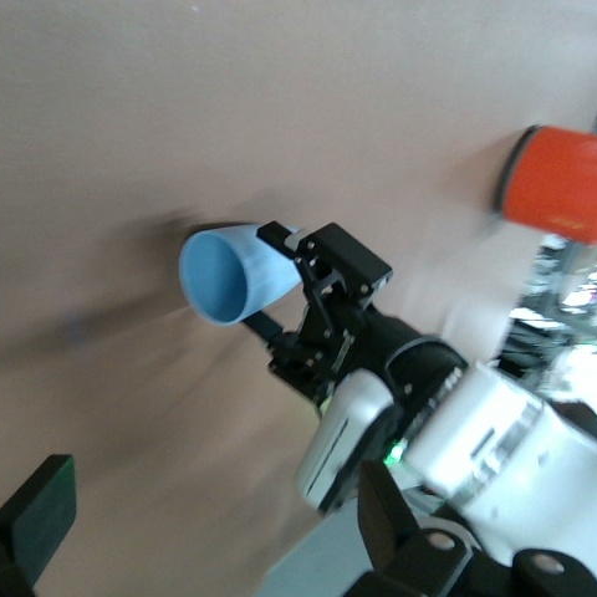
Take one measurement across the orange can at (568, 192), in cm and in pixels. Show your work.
Actual span ≈ 17.5 cm
Endpoints: (560, 234), (581, 132)
Span in the image = √((581 − 560)² + (234 − 132)²) = 104 px
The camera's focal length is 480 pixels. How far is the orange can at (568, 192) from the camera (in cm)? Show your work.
Distance from the camera = focal length × actual span / span in the image = 480 × 17.5 / 104 = 80.8 cm
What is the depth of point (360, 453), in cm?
30.5
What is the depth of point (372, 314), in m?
0.344
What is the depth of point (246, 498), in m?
0.685
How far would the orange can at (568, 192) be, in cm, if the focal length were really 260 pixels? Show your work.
Distance from the camera = focal length × actual span / span in the image = 260 × 17.5 / 104 = 43.8 cm
